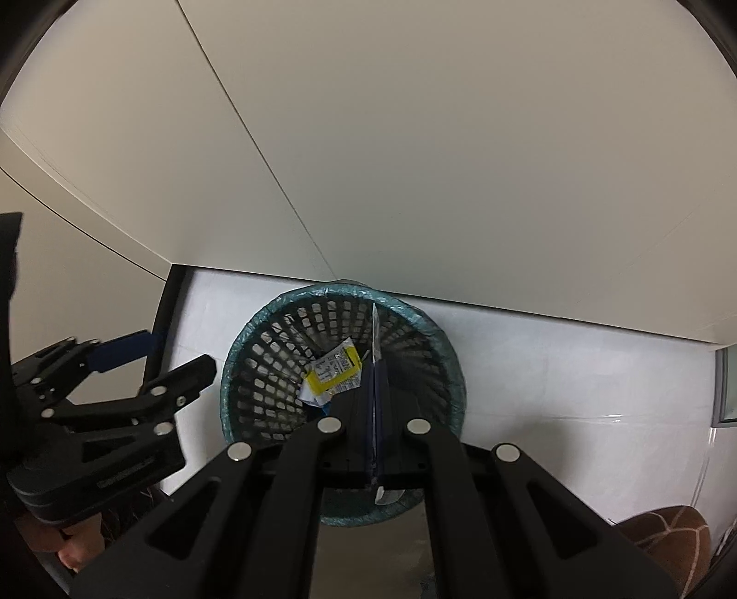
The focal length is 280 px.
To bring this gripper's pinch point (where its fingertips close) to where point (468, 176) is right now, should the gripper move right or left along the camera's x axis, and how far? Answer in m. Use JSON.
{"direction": "right", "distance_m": 0.063}

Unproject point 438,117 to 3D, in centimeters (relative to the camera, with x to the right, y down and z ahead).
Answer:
(3.5, -10.3, 13.3)

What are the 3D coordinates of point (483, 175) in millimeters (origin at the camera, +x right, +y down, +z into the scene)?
(74, -85, 170)

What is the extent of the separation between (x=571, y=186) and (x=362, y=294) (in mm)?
228

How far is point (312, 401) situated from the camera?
44.4 centimetres

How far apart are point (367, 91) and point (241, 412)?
1.164ft

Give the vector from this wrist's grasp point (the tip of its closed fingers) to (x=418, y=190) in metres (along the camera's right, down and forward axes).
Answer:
(0.031, -0.120, 0.076)

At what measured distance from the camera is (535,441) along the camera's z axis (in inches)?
17.54

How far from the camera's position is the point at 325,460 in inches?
2.74

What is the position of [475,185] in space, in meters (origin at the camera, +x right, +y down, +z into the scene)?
(0.071, -0.082, 0.183)

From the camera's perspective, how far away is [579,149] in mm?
118

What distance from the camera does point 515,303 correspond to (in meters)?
0.391

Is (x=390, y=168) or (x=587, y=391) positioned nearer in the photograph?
(x=390, y=168)

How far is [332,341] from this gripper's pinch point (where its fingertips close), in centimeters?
33.8

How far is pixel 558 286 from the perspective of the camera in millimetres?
301

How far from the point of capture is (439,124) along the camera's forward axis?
0.138 metres

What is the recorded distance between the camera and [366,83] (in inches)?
4.69

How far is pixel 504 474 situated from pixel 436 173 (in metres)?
0.182

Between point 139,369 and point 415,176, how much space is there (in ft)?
2.267

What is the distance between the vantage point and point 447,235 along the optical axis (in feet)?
0.853

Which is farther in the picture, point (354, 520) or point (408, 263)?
point (408, 263)

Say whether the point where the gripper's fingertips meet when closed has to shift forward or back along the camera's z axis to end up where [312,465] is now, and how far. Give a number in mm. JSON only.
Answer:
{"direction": "back", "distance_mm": 67}

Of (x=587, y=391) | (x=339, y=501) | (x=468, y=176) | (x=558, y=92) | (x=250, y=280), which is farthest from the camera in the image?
(x=250, y=280)

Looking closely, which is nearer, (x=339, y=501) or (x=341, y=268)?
(x=339, y=501)

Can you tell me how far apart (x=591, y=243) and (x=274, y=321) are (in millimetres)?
353

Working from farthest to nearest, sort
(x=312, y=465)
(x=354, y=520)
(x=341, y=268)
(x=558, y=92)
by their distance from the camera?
(x=341, y=268) > (x=354, y=520) > (x=558, y=92) > (x=312, y=465)

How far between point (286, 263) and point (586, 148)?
0.402 metres
